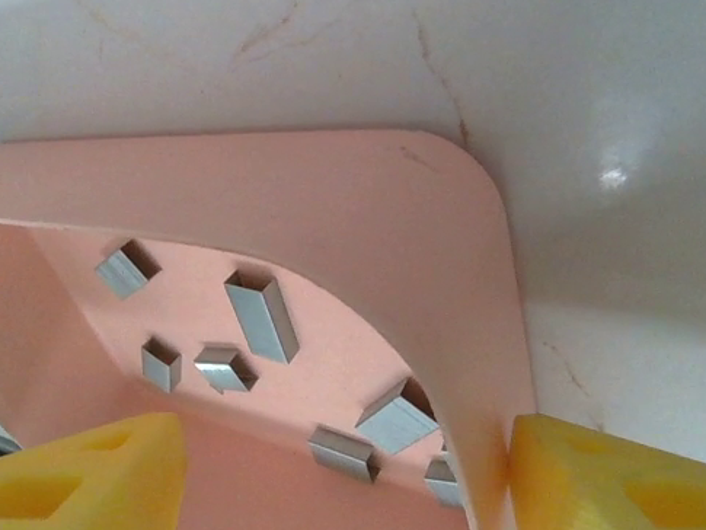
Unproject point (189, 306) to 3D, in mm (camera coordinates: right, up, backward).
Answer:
(-47, -12, -165)

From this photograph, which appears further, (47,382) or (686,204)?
(47,382)

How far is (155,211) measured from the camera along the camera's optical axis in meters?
0.09

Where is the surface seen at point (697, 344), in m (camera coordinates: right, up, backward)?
(0.057, -0.013, -0.095)

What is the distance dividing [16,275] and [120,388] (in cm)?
5.9

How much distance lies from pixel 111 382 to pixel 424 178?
17.9cm

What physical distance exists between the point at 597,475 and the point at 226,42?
92 millimetres

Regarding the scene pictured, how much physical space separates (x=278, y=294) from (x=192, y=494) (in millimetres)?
93

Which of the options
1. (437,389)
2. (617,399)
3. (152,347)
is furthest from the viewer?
(152,347)

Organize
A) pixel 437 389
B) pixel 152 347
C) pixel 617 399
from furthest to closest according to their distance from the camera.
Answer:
1. pixel 152 347
2. pixel 617 399
3. pixel 437 389

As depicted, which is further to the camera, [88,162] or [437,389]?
[88,162]

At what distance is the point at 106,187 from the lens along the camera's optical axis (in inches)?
4.06

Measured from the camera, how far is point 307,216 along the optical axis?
0.245 feet

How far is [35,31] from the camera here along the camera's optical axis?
0.13m

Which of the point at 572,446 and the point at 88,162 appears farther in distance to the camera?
the point at 88,162

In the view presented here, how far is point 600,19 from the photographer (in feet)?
0.24

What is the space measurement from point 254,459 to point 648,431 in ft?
0.41

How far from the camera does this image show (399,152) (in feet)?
0.29

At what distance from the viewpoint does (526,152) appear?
89mm

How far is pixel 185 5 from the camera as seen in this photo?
0.337 feet

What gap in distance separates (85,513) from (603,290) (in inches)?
3.25

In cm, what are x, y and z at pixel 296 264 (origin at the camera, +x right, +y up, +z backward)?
(-0.7, 0.0, -6.8)

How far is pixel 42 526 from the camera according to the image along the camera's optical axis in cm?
6.0
